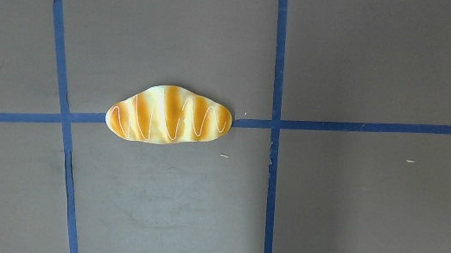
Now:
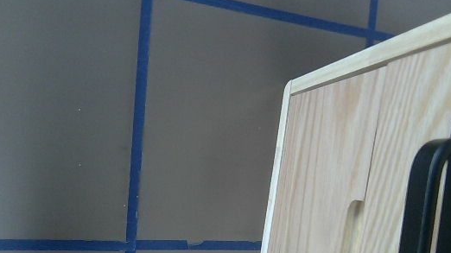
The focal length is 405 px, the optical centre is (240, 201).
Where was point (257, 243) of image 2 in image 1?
out of view
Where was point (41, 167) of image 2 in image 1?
[424, 65]
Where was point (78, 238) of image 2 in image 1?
[444, 124]
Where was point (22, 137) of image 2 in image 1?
[413, 41]
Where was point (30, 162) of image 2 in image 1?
[417, 62]
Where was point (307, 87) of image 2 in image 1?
out of view
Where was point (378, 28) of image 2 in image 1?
out of view
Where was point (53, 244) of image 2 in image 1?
[426, 129]
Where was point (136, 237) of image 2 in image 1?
out of view
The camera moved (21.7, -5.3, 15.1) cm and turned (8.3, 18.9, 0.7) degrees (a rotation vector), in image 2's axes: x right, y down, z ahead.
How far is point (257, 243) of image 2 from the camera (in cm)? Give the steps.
Same point in image 1: out of view, so can't triangulate
Estimated depth ≈ 42.5 cm
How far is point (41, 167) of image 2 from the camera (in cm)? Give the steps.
Same point in image 1: (424, 65)
Lens distortion: small
Corrected for the turn = (424, 65) rotated by (-8.3, -18.9, -0.7) degrees = (274, 135)
Shift in x = 274 - 41 = 233 px
Pixels from centre = 274 - 240 = 34 px
Depth = (focal length · move right - pixels from centre · move ahead) / shift = (405 · 21.7 - 34 · 15.1) / 233 = (8788.5 - 513.4) / 233 = 8275.1 / 233 = 35.5 cm
